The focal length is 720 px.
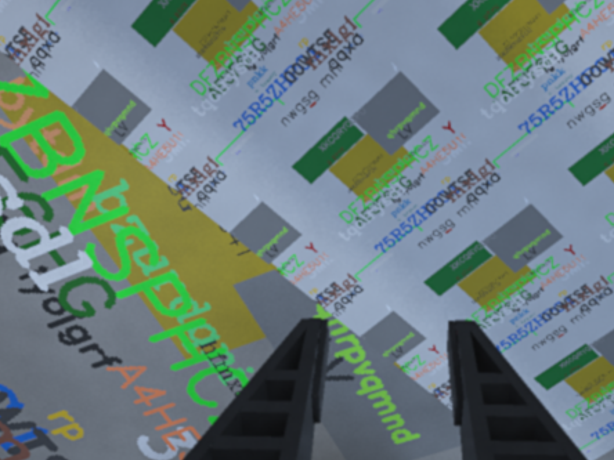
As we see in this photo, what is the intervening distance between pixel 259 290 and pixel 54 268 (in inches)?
2.63

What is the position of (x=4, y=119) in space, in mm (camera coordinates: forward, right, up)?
(219, -87, 32)

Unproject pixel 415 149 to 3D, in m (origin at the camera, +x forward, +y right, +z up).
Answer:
(0.212, 0.032, 0.024)

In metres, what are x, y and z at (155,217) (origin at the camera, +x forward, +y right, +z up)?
(0.232, -0.047, 0.004)

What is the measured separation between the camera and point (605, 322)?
0.238 metres

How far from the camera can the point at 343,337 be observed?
250 millimetres

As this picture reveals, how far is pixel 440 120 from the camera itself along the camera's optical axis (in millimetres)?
207

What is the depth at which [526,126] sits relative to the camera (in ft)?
0.675

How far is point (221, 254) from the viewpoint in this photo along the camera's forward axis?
0.776 ft

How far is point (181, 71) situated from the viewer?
0.207 meters

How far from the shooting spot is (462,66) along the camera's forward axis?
19.9cm

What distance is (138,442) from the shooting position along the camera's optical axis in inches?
11.15

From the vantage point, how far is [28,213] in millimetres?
234
